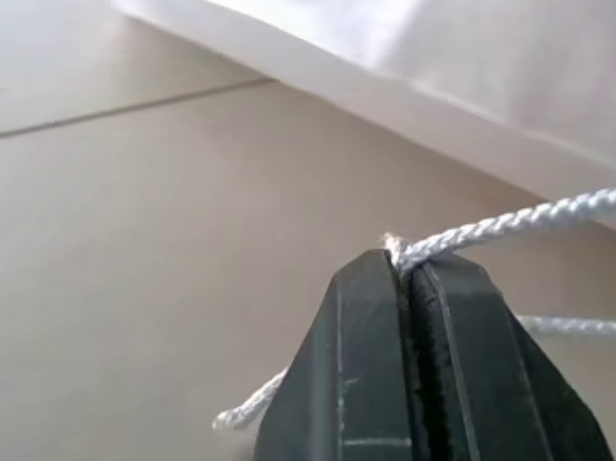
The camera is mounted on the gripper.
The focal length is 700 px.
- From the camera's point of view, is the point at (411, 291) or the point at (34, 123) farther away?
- The point at (34, 123).
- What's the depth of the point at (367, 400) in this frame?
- 63mm.
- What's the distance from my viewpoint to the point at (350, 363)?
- 68mm.
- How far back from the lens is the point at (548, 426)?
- 62mm.
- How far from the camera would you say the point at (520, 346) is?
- 69mm.
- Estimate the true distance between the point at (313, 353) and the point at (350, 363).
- 6mm.
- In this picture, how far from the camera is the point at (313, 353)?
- 72mm.
